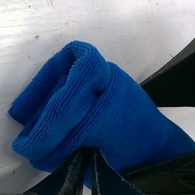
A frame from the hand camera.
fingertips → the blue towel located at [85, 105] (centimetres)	4
